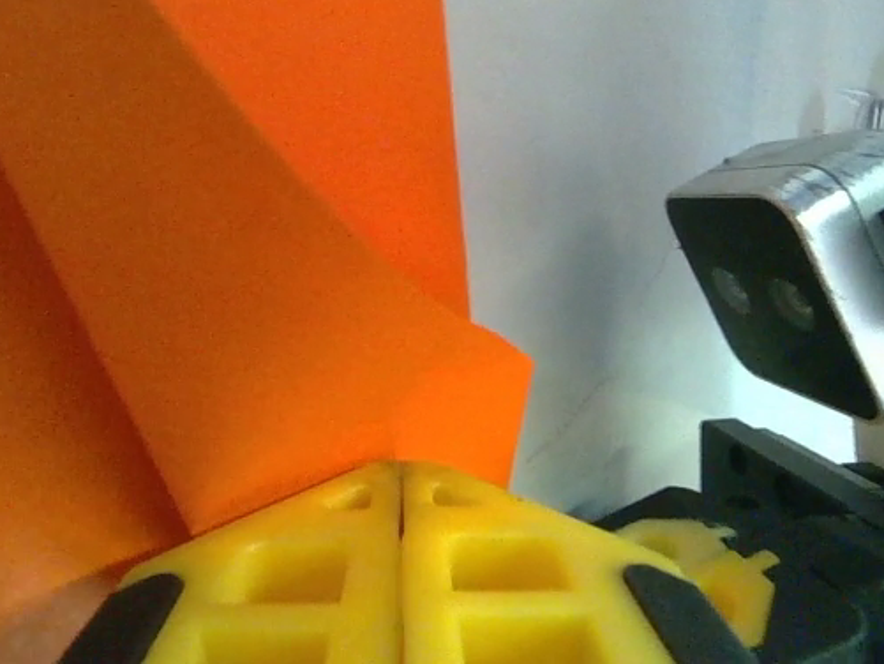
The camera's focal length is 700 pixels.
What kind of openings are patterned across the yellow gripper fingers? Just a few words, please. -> Rounded, roughly rectangular cutouts
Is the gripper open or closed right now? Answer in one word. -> Closed
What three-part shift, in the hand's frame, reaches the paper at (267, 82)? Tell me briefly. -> 1.7 centimetres to the left, 5.2 centimetres up and 1.7 centimetres forward to get there.
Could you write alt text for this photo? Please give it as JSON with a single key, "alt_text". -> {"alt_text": "Close-up from a robot's wrist camera of yellow gripper fingers at folded orange sheet material, with a silver and black camera-like device at right against a pale background."}
